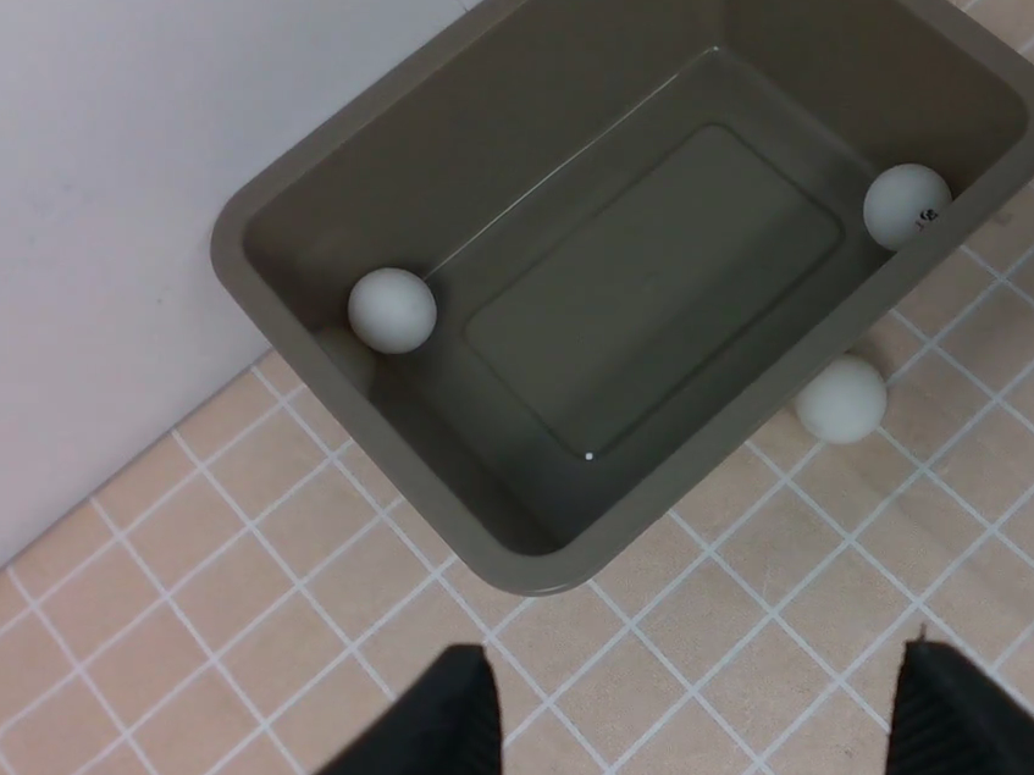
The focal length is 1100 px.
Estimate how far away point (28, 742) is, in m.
0.464
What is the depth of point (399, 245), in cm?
51.8
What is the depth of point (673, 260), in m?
0.531
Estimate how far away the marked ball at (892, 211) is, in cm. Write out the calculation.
Actual span ≈ 3.8 cm
Endpoints: (870, 234), (933, 171)
Span in the image = √((933 − 870)² + (234 − 171)²) = 89 px
Depth = focal length × actual span ÷ span in the image = 1100 × 3.8 ÷ 89 = 47.0 cm
